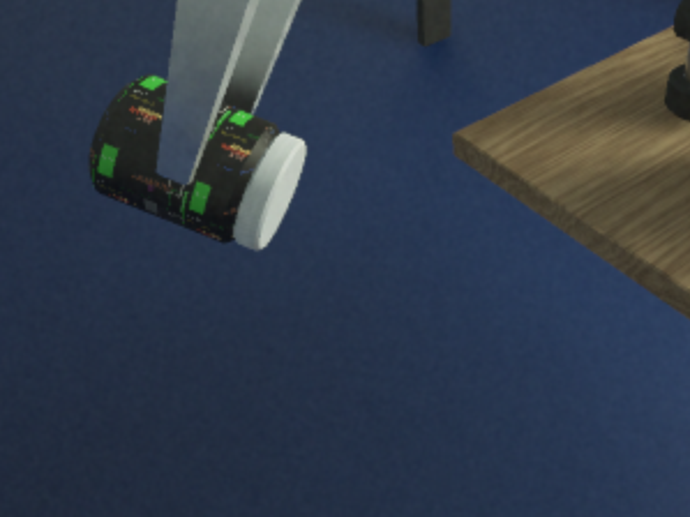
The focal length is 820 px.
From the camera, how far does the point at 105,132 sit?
442mm

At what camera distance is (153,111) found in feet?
1.45

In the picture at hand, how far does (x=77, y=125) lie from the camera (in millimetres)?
2137

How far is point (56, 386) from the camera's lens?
152.5 cm

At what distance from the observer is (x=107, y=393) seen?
4.925 feet

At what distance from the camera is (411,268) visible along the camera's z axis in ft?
5.39

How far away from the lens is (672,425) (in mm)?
1324

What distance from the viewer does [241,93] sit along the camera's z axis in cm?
48.9
